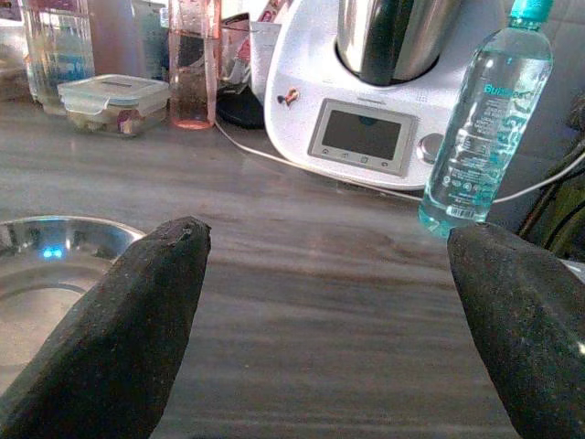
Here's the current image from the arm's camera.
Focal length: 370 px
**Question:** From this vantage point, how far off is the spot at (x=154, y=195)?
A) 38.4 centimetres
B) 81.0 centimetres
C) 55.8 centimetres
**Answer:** A

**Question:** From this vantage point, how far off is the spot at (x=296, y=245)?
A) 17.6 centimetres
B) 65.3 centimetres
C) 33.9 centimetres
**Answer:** C

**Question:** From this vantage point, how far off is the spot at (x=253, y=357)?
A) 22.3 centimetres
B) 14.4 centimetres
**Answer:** A

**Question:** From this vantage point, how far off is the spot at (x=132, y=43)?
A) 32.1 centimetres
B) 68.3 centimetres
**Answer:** B

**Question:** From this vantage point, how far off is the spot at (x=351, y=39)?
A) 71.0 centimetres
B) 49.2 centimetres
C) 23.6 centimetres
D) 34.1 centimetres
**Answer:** B

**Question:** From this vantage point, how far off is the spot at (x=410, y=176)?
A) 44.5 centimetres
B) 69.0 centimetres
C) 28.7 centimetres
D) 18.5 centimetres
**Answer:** A

